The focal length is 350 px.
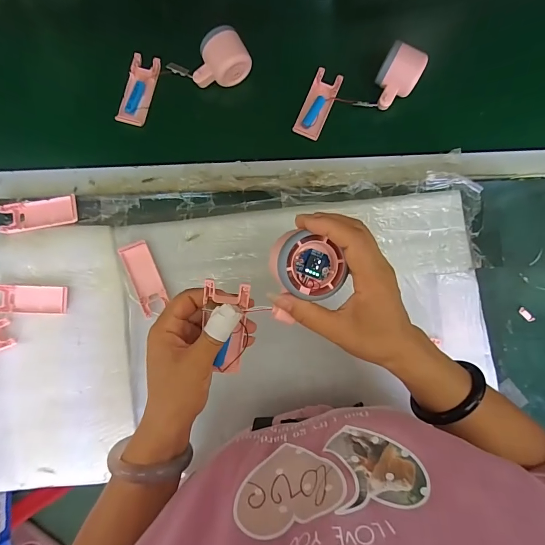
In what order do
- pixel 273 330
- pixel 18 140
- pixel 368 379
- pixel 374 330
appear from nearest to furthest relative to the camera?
1. pixel 374 330
2. pixel 368 379
3. pixel 273 330
4. pixel 18 140

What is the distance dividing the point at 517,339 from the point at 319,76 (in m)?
0.483

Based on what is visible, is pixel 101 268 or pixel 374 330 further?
pixel 101 268

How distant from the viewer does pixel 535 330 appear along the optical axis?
517mm

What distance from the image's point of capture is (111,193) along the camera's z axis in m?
0.508

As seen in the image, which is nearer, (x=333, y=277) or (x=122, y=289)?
(x=333, y=277)

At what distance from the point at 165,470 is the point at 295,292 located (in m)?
0.193

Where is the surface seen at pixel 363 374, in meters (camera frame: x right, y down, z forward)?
(0.124, 0.138, 0.479)

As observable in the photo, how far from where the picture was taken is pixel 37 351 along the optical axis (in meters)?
0.489

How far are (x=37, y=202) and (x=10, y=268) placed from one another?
9.9 cm

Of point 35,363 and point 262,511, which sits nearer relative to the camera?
point 262,511

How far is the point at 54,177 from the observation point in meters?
0.518

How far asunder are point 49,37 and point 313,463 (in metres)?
0.871

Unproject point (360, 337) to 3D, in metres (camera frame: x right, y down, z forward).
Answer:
(0.069, 0.051, 0.279)

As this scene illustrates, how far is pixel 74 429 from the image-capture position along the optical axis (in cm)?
48.4

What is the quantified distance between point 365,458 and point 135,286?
37.4cm

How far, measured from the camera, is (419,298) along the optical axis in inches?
19.72

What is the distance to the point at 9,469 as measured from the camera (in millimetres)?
483

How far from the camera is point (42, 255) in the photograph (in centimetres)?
49.8

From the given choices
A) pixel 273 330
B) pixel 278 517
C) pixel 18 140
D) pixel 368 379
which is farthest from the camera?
pixel 18 140

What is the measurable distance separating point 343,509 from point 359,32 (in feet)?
2.561

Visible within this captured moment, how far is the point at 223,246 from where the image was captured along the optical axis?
19.85 inches

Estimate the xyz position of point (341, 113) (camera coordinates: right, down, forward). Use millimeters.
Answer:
(105, -241, 535)
